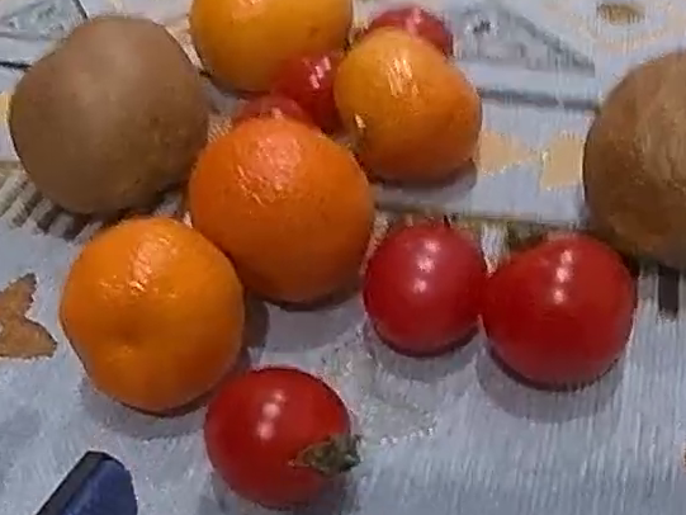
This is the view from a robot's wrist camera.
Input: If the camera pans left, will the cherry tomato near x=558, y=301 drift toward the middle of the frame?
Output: no
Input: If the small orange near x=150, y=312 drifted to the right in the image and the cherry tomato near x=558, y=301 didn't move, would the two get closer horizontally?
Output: yes
